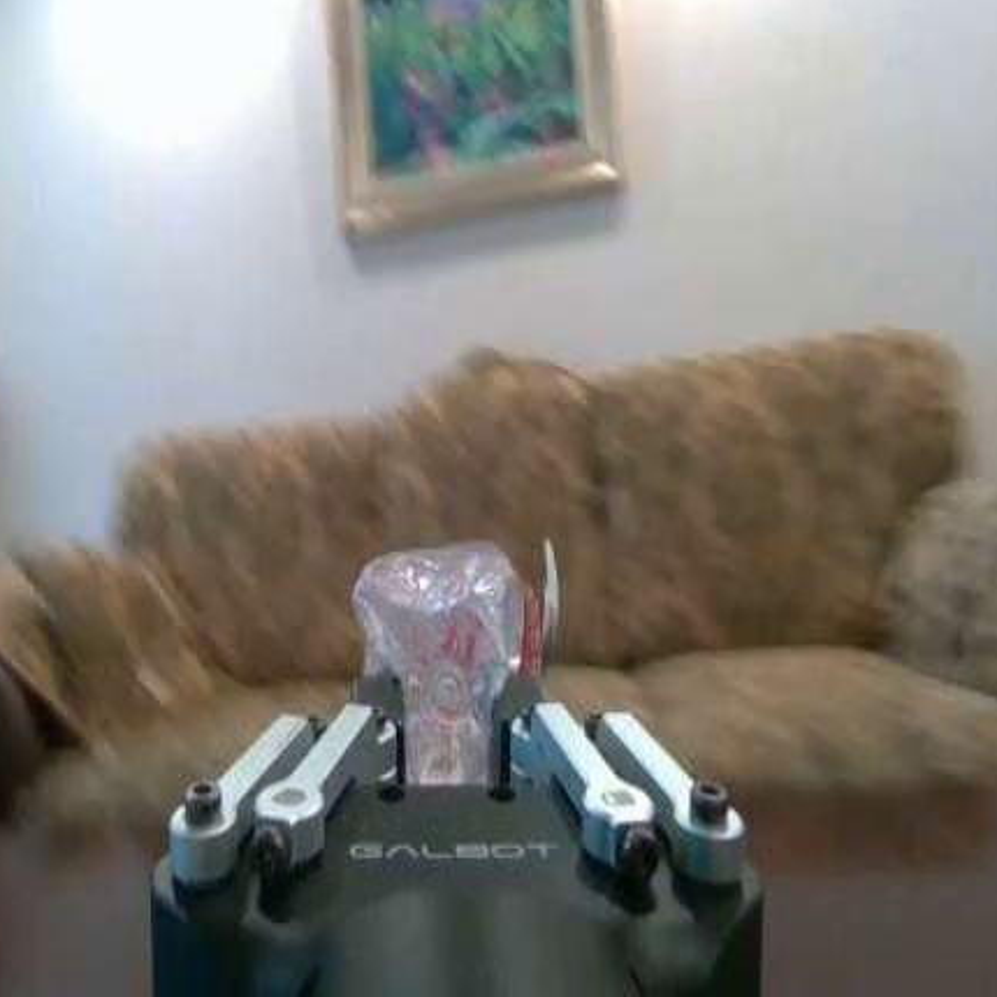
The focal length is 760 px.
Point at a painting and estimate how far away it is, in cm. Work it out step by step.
Position in the image: (467, 10)
Edge pixels: (334, 70), (605, 50)
Apparent size = sqrt((605 - 334)**2 + (70 - 50)**2) = 272 px
Real size ~ 75.7 cm
Distance = focal length * real size / apparent size = 760 * 75.7 / 272 = 211.5 cm
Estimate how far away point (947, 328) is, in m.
1.849
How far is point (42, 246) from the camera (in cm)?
240.7
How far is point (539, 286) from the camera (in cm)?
207.6
